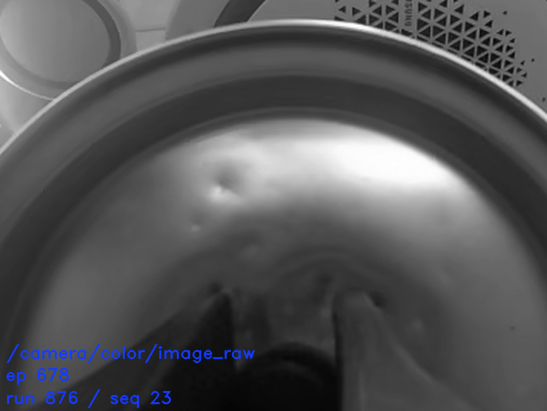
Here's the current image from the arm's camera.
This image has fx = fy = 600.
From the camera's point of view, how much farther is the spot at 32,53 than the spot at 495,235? 104.9 cm
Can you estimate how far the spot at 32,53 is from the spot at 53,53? 3.7 cm
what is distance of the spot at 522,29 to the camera 103.3 cm
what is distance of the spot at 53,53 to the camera 119.1 cm
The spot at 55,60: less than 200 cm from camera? yes
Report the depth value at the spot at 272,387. 12.0 cm
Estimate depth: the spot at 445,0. 99.9 cm
